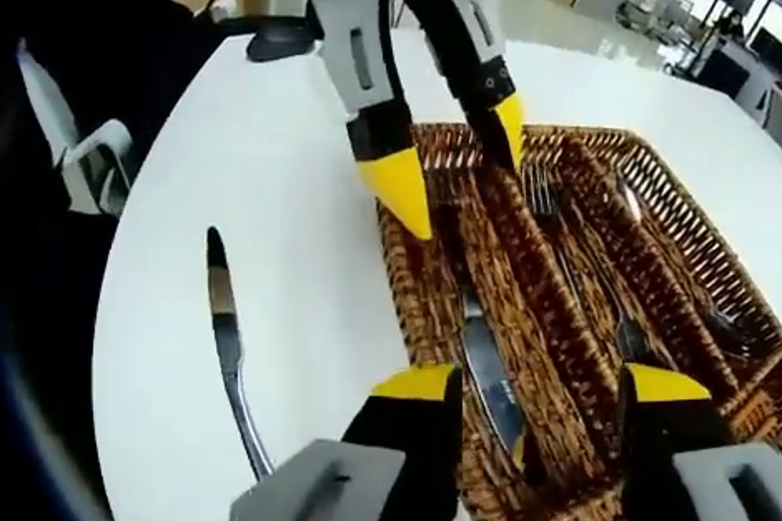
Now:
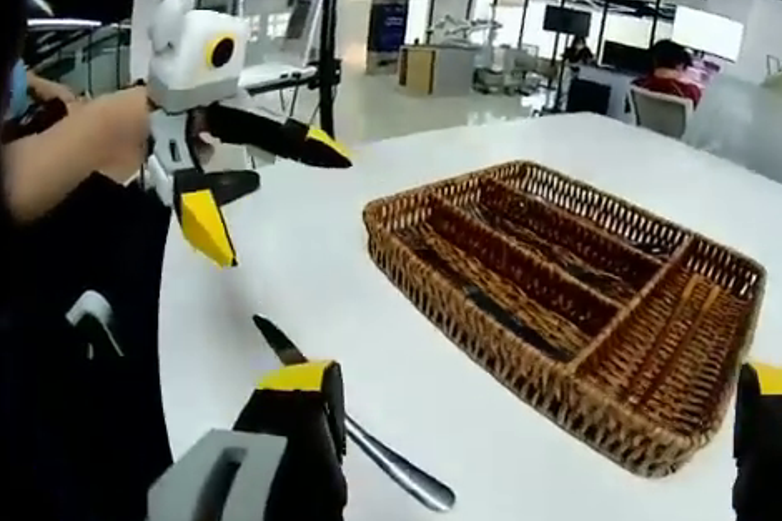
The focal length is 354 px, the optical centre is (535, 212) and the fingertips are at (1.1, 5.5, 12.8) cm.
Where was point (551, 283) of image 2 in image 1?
[580, 359]
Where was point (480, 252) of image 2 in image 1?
[515, 253]
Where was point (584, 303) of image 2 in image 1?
[609, 409]
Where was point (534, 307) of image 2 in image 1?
[547, 373]
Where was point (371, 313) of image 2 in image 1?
[336, 284]
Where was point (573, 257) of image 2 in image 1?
[635, 305]
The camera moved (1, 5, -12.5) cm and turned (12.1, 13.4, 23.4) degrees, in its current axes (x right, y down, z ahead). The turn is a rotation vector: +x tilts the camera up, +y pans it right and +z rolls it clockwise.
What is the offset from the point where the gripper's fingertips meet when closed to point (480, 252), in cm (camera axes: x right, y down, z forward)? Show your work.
Same point in image 1: (515, 253)
Lens distortion: small
Without the rotation = (515, 253) rotated by (-12.1, -13.4, -23.4) degrees = (464, 356)
Parallax in y = 356 − 252 = 104 px
Pixels from centre = 356 − 212 = 144 px
Depth = (focal length × move down − pixels from centre × move ahead) ÷ parallax = (354 × 5 − 144 × (-12.5)) ÷ 104 = (1770 − (-1800)) ÷ 104 = 3570 ÷ 104 = 34.3 cm
Right of the camera = (x − centre x) × depth ÷ focal length = (480 − 535) × 34.3 ÷ 354 = -5.3 cm
Down from the camera = (y − centre y) × depth ÷ focal length = (252 − 212) × 34.3 ÷ 354 = 3.9 cm
Offset = (right, down, depth) − fingertips = (-5.3, 3.9, 34.3) − (1.1, 5.5, 12.8) = (-6.4, -1.6, 21.5) cm
Between the fingers? no
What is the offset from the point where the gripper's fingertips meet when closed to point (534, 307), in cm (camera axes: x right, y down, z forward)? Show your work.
Same point in image 1: (547, 373)
Lens distortion: small
Without the rotation = (547, 373) rotated by (-12.1, -13.4, -23.4) degrees = (550, 468)
Parallax in y = 468 − 307 = 161 px
Pixels from centre = 468 − 212 = 256 px
Depth = (focal length × move down − pixels from centre × move ahead) ÷ parallax = (354 × 5 − 256 × (-12.5)) ÷ 161 = (1770 − (-3200)) ÷ 161 = 4970 ÷ 161 = 30.9 cm
Right of the camera ≈ 0.0 cm
Down from the camera ≈ 8.5 cm
Offset = (right, down, depth) − fingertips = (0.0, 8.5, 30.9) − (1.1, 5.5, 12.8) = (-1.1, 3.0, 18.1) cm
Between the fingers? no
